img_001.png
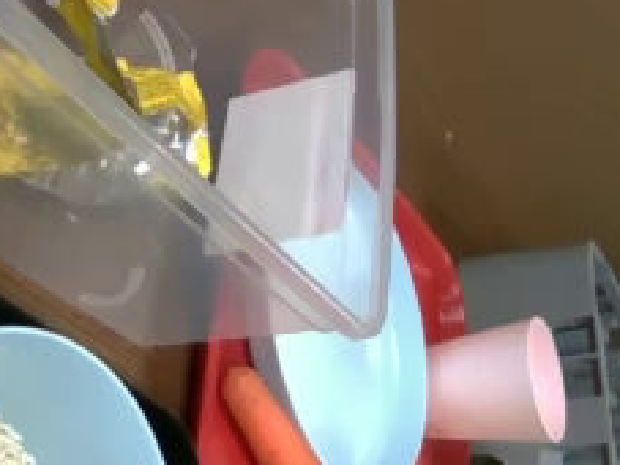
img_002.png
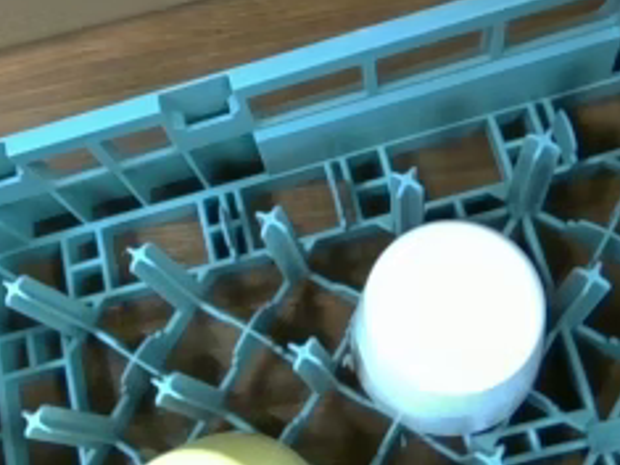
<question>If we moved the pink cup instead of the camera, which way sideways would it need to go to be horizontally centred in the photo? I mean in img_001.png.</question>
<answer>left</answer>
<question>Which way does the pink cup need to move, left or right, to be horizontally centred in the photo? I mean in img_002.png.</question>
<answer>left</answer>
